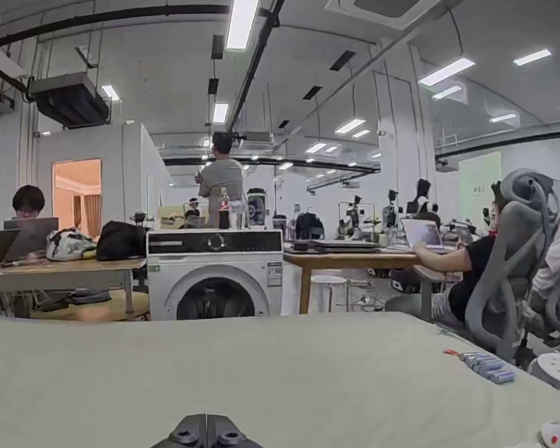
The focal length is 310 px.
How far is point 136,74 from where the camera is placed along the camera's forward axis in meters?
6.949

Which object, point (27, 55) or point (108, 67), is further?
point (108, 67)

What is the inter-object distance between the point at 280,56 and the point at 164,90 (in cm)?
326.0

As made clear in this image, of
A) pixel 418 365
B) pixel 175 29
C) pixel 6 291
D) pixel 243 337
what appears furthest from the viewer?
pixel 175 29

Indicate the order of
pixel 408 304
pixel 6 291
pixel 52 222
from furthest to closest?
pixel 408 304 → pixel 52 222 → pixel 6 291

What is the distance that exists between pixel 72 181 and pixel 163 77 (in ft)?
12.710

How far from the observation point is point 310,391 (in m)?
0.501

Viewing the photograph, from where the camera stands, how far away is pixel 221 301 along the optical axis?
130.0cm

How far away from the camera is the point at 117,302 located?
161.1 cm

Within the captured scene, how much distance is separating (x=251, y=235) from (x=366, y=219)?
587.9cm

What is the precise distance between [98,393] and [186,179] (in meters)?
8.260

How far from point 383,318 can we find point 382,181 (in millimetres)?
6267

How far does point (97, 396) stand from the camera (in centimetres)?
40.6

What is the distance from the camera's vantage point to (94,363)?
533mm

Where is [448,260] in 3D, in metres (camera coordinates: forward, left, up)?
(1.195, -0.724, -0.118)

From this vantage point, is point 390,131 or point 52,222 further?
point 390,131

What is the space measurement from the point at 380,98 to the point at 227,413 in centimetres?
753.6

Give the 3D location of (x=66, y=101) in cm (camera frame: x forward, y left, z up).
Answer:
(418.0, 344.7, 232.8)

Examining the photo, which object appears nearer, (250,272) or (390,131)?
(250,272)

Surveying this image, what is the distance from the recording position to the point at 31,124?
4.680 meters

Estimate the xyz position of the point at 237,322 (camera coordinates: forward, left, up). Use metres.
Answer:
(0.928, 0.130, -0.310)

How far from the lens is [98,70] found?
5.995m

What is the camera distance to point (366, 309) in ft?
10.089
